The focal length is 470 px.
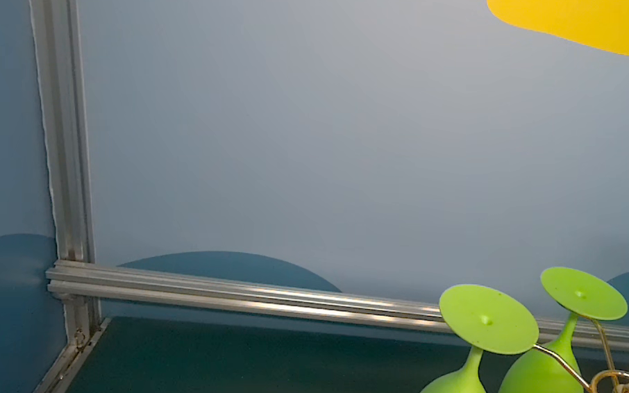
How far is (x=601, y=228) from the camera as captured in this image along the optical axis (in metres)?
0.671

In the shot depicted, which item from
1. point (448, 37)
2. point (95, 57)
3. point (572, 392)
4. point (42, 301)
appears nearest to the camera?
point (572, 392)

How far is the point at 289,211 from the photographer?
2.241ft

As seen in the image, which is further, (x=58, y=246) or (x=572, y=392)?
(x=58, y=246)

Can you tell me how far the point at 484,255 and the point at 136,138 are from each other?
50.9cm

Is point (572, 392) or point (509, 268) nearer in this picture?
point (572, 392)

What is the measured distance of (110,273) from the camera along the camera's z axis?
27.21 inches

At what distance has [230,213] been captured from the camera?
2.254 ft

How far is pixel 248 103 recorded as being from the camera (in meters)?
0.626

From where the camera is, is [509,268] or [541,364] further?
[509,268]

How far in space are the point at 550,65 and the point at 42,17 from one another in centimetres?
59.8

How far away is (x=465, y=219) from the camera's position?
676 millimetres

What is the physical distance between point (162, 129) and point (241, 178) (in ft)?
0.355

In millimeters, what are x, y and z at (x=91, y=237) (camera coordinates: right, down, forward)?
(-287, 54, 709)

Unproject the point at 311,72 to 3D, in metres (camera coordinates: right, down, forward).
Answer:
(0.002, -0.142, 0.606)

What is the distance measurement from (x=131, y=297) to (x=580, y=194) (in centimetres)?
65.6

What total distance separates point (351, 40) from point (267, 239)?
11.20 inches

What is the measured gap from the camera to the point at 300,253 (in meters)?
0.708

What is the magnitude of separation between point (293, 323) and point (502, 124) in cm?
41.9

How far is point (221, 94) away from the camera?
24.58 inches

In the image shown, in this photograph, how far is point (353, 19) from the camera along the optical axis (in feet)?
1.894

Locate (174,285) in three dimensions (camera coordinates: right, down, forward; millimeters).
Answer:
(-180, 116, 690)

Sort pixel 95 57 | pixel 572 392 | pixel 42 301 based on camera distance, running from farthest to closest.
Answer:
pixel 42 301 → pixel 95 57 → pixel 572 392
